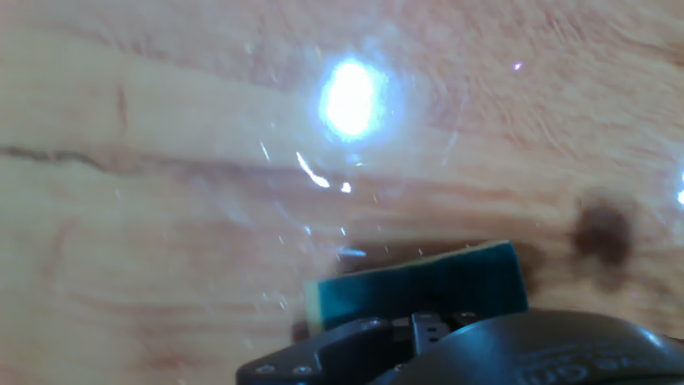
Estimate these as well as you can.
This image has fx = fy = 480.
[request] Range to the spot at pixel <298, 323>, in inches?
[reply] Looks like 9.2 inches.
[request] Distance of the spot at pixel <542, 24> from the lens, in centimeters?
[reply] I'd say 22.5 centimeters.
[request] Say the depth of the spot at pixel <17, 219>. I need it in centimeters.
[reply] Depth: 23.3 centimeters.
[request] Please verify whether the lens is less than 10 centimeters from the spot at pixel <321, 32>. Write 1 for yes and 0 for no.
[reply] 0
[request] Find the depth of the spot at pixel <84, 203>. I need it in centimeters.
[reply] Maybe 23.2 centimeters.
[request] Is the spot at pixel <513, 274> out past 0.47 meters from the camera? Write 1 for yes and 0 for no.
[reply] 0
